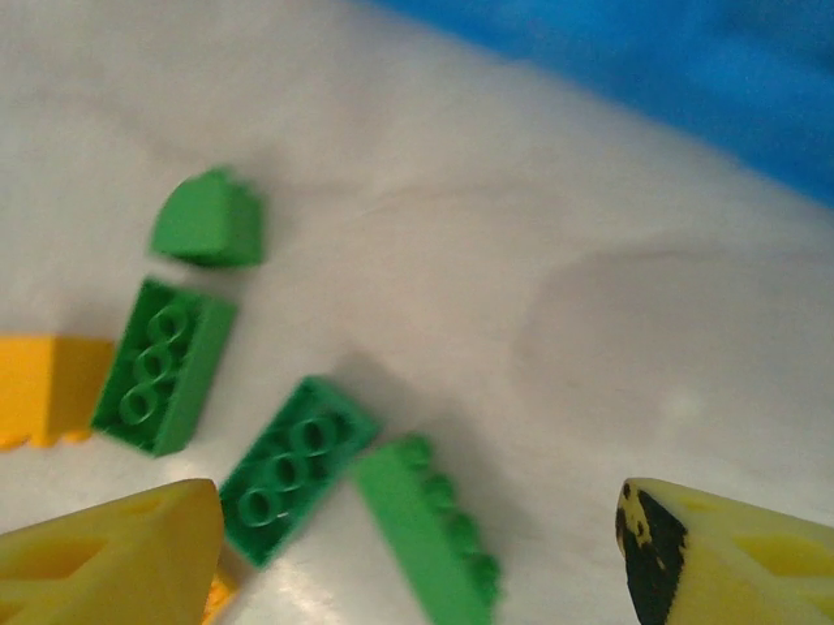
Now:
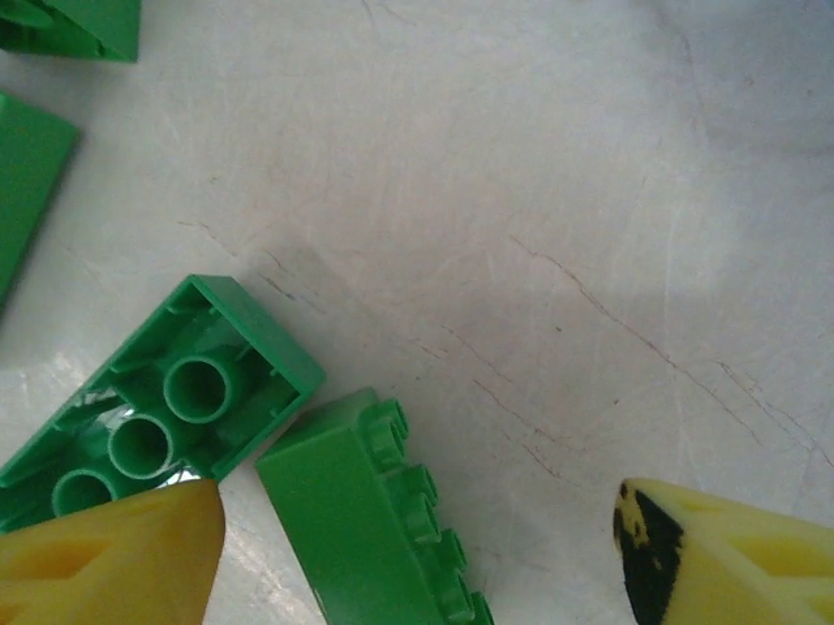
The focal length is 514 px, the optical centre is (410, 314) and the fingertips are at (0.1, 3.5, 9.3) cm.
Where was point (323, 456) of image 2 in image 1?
[382, 464]
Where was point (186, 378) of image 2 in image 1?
[304, 432]
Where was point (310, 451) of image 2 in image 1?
[377, 466]
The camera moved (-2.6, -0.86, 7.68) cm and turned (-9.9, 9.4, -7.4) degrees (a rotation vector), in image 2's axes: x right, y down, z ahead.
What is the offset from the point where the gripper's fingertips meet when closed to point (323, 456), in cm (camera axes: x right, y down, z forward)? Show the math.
Match in image 1: (382, 464)
Lens distortion: small
Corrected for the turn = (382, 464) rotated by (9.9, -9.4, 7.4) degrees = (285, 364)
Parallax in y = 364 - 456 = -92 px
Pixels from centre = 364 - 314 = 50 px
Depth = (focal length * move down - pixels from centre * move ahead) / parallax = (514 * (-0.86) - 50 * 7.68) / (-92) = (-442.04 - 384) / (-92) = -826.04 / (-92) = 9.0 cm
Right of the camera = (x - centre x) * depth / focal length = (323 - 410) * 9.0 / 514 = -1.5 cm
Down from the camera = (y - centre y) * depth / focal length = (456 - 314) * 9.0 / 514 = 2.5 cm
Offset = (right, down, depth) - fingertips = (-1.5, 2.5, 9.0) - (0.1, 3.5, 9.3) = (-1.6, -1.0, -0.3) cm
Between the fingers? maybe
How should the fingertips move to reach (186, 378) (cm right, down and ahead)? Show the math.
Match in image 1: (304, 432)
Lens distortion: small
Corrected for the turn = (304, 432) rotated by (9.9, -9.4, 7.4) degrees = (206, 324)
Parallax in y = 324 - 378 = -54 px
Pixels from centre = 324 - 314 = 10 px
Depth = (focal length * move down - pixels from centre * move ahead) / parallax = (514 * (-0.86) - 10 * 7.68) / (-54) = (-442.04 - 76.8) / (-54) = -518.84 / (-54) = 9.6 cm
Right of the camera = (x - centre x) * depth / focal length = (186 - 410) * 9.6 / 514 = -4.2 cm
Down from the camera = (y - centre y) * depth / focal length = (378 - 314) * 9.6 / 514 = 1.2 cm
Offset = (right, down, depth) - fingertips = (-4.2, 1.2, 9.6) - (0.1, 3.5, 9.3) = (-4.3, -2.3, 0.3) cm
Between the fingers? no
